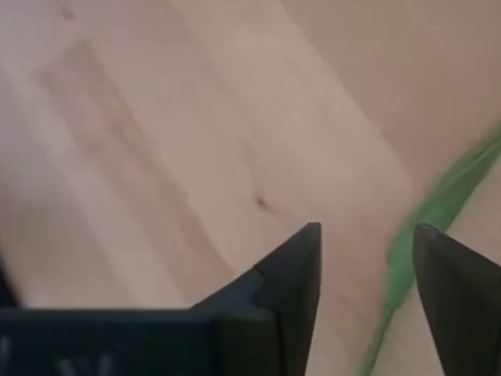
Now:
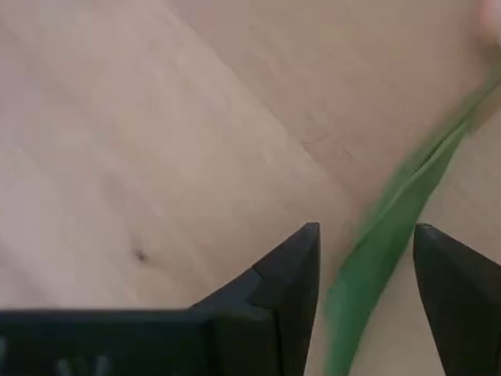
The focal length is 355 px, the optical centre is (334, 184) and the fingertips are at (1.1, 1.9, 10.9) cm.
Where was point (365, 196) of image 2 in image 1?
[427, 183]
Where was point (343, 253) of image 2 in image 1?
[402, 226]
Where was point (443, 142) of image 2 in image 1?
[486, 151]
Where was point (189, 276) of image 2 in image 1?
[292, 222]
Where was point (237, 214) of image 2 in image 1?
[332, 184]
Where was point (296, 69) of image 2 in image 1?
[384, 80]
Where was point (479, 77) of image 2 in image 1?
out of view
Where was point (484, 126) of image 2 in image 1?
out of view
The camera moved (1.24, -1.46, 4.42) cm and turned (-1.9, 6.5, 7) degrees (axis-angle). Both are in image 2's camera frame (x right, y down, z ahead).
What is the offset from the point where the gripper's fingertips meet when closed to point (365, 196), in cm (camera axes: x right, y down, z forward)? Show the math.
Same point in image 1: (427, 183)
Lens distortion: small
Corrected for the turn = (427, 183) rotated by (1.9, -6.5, -7) degrees = (384, 163)
Disparity in y = 163 - 196 = -33 px
Pixels from centre = 163 - 184 = -21 px
Depth = (focal length * move down - pixels from centre * move ahead) / disparity = (355 * (-1.46) - (-21) * 4.42) / (-33) = (-518.3 - (-92.82)) / (-33) = -425.48 / (-33) = 12.9 cm
Right of the camera = (x - centre x) * depth / focal length = (365 - 334) * 12.9 / 355 = 1.1 cm
Down from the camera = (y - centre y) * depth / focal length = (196 - 184) * 12.9 / 355 = 0.4 cm
From the fingertips = (right, down, depth) - fingertips = (1.1, 0.4, 12.9) - (1.1, 1.9, 10.9) = (0.0, -1.5, 2.0) cm
Would closing now pinch that exact spot? no
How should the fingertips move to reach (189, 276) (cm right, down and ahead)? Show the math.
Same point in image 1: (292, 222)
Lens distortion: small
Corrected for the turn = (292, 222) rotated by (1.9, -6.5, -7) degrees = (255, 218)
Disparity in x = 255 - 189 = 66 px
Pixels from centre = 255 - 334 = -79 px
Depth = (focal length * move right - pixels from centre * move ahead) / disparity = (355 * 1.24 - (-79) * 4.42) / 66 = (440.2 - (-349.18)) / 66 = 789.38 / 66 = 12.0 cm
Right of the camera = (x - centre x) * depth / focal length = (189 - 334) * 12.0 / 355 = -4.9 cm
Down from the camera = (y - centre y) * depth / focal length = (276 - 184) * 12.0 / 355 = 3.1 cm
From the fingertips = (right, down, depth) - fingertips = (-4.9, 3.1, 12.0) - (1.1, 1.9, 10.9) = (-6.0, 1.2, 1.1) cm
Would closing now pinch that exact spot? no
